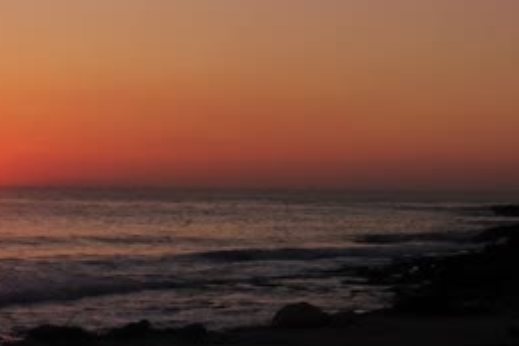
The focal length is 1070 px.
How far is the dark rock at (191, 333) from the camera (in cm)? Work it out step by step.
Edge pixels: (176, 332), (208, 332)
True size ~ 35.1 cm
Size in the image = 208 - 176 = 32 px
Depth = focal length * true size / size in the image = 1070 * 35.1 / 32 = 1173.7 cm
